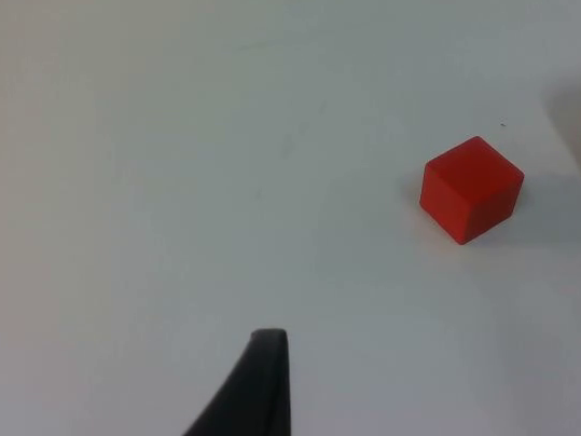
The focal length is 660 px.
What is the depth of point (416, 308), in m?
0.445
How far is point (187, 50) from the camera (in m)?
0.637
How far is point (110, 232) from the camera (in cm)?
49.5
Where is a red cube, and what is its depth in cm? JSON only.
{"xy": [471, 185], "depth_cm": 45.2}
